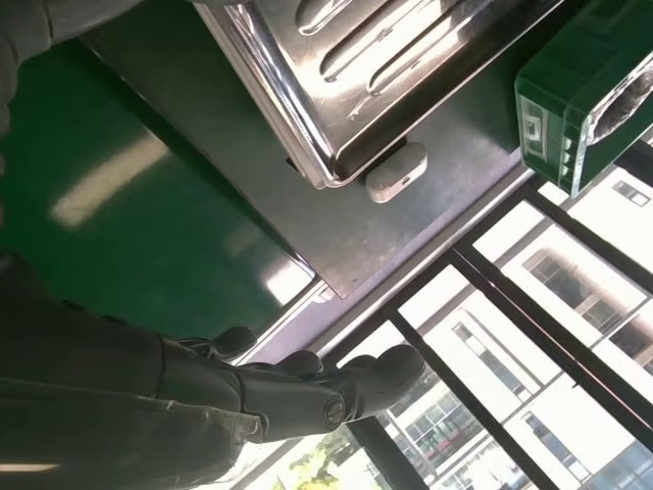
Pixel (387, 219) — depth?
(A) 62 cm
(B) 37 cm
-> A
Work out how far pixel (518, 430) is from the camera's viewpoint.
(A) 418 cm
(B) 108 cm
(C) 213 cm
-> C
Estimate depth: pixel (548, 266).
(A) 1392 cm
(B) 235 cm
(C) 425 cm
(D) 769 cm
-> B
